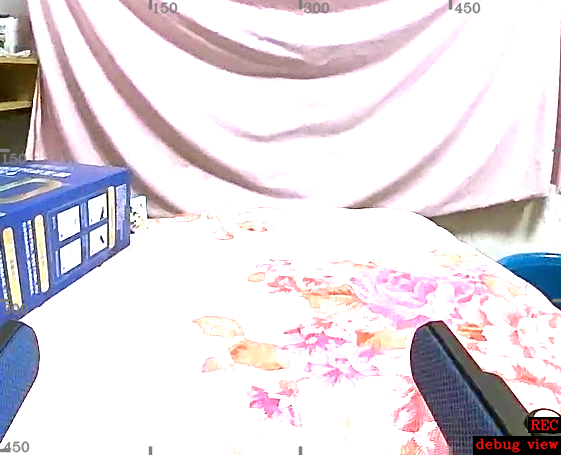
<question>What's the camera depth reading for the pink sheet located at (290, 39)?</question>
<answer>It's 121 cm away.</answer>
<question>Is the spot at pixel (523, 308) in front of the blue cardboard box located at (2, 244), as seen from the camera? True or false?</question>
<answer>False</answer>
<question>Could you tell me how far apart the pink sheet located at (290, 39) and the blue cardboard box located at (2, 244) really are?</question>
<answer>115 cm or so.</answer>
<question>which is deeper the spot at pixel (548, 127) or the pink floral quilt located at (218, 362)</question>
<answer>It's the spot at pixel (548, 127).</answer>
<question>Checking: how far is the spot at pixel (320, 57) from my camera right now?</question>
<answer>About 123 cm from the camera.</answer>
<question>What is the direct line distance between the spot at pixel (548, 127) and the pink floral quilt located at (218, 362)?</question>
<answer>About 149 cm, straight-line.</answer>
